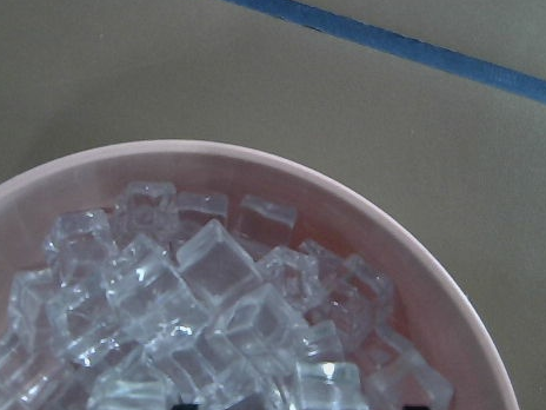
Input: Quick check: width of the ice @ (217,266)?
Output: 0.8 in.
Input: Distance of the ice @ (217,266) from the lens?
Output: 7.3 in.
